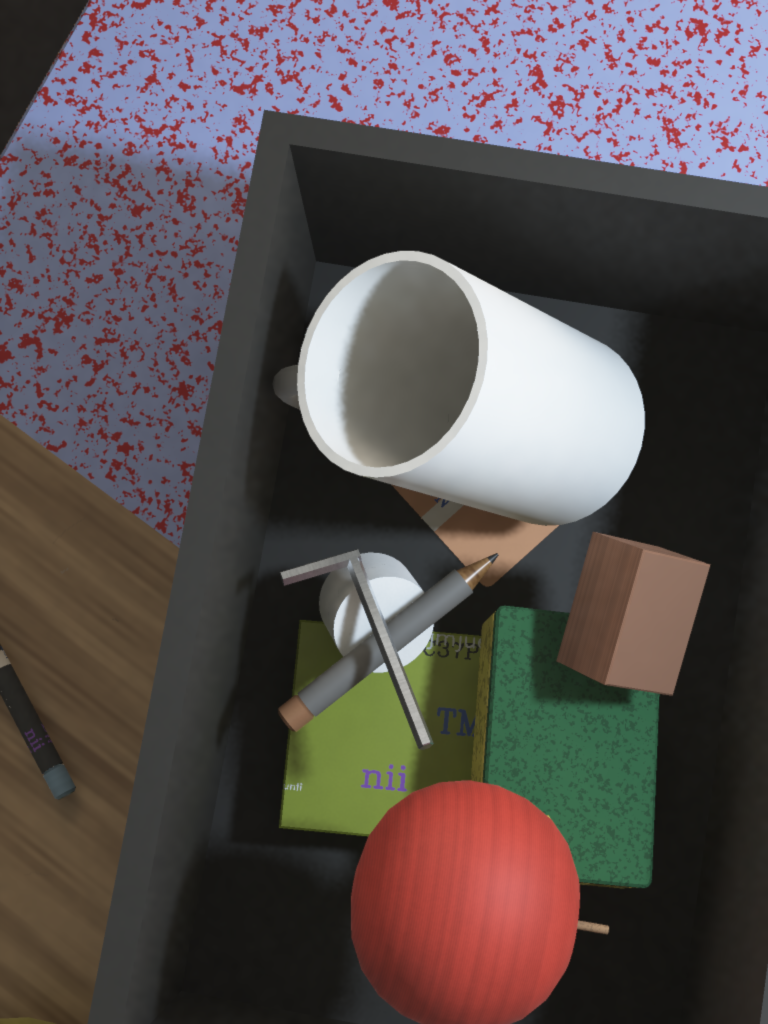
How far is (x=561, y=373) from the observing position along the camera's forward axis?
0.469 metres

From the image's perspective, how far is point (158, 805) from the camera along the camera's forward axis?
1.442 ft

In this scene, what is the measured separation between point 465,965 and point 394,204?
9.85 inches

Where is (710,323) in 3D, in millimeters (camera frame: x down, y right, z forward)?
(-73, 126, 577)

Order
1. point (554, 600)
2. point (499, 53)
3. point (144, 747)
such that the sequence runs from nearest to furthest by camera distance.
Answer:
point (144, 747) < point (554, 600) < point (499, 53)

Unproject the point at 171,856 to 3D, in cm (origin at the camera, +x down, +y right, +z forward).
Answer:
(10.8, -6.7, 47.0)

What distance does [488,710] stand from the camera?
49.7 centimetres

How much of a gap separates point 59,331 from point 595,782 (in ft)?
0.890

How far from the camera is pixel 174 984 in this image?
52.5cm

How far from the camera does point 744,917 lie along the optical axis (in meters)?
0.466

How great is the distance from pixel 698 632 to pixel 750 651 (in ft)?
0.124

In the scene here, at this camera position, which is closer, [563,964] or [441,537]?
[563,964]

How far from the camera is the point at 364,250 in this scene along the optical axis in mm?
561

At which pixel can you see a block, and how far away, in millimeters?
[632,614], 464 millimeters

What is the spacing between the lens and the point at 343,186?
0.498 meters

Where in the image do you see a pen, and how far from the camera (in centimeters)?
[370, 650], 49.6 centimeters

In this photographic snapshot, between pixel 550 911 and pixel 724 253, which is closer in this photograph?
pixel 550 911

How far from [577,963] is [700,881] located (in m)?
0.054

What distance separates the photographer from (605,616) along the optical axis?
1.544 ft
